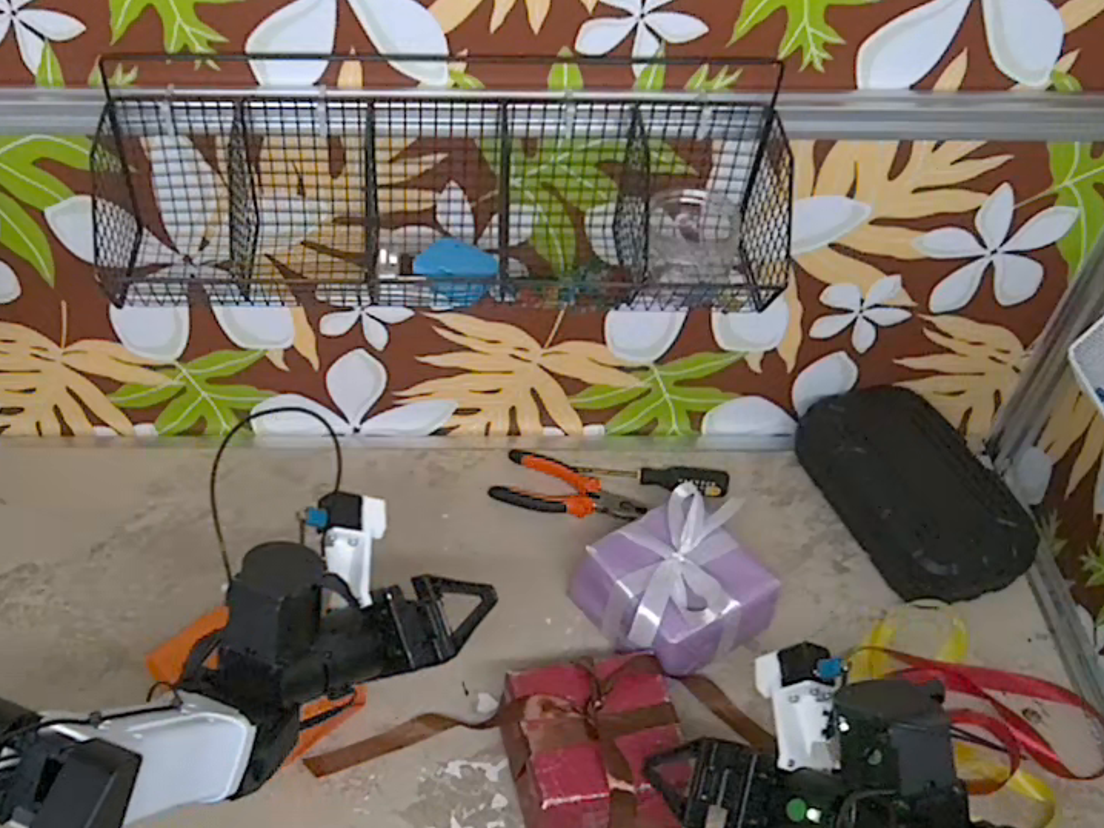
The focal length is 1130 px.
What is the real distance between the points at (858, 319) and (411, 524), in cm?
50.3
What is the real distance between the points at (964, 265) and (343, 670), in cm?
74.5
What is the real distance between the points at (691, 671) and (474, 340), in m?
0.40
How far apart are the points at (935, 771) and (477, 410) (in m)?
0.68
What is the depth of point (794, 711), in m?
0.81
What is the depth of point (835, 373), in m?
1.21
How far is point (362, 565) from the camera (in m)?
0.85
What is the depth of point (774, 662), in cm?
82.1
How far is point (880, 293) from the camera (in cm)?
112.3
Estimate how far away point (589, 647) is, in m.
1.06
